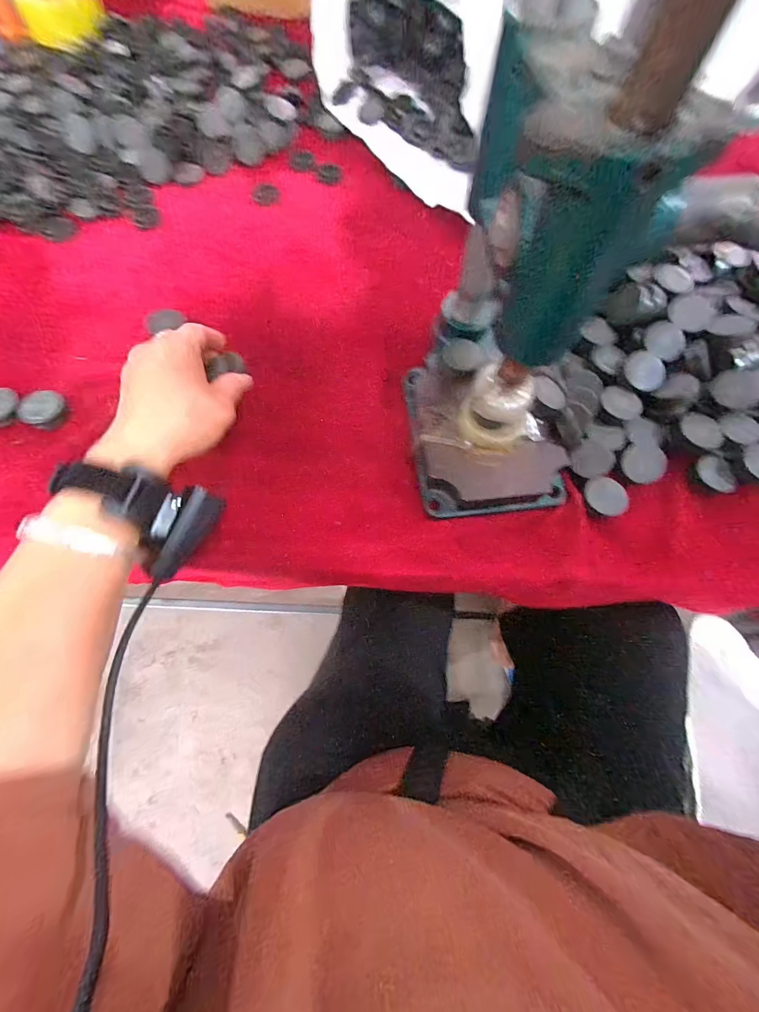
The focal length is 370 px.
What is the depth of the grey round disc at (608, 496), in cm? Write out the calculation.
Opposite edges: (583, 496), (628, 496)
Physical size ≈ 3.7 cm
Size in pixels = 628 - 583 = 45 px
Depth = focal length · physical size / size in pixels = 370 · 3.7 / 45 = 30.4 cm
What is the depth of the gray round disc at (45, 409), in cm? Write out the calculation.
Opposite edges: (17, 409), (67, 409)
Physical size ≈ 4.4 cm
Size in pixels = 67 - 17 = 50 px
Depth = focal length · physical size / size in pixels = 370 · 4.4 / 50 = 32.6 cm
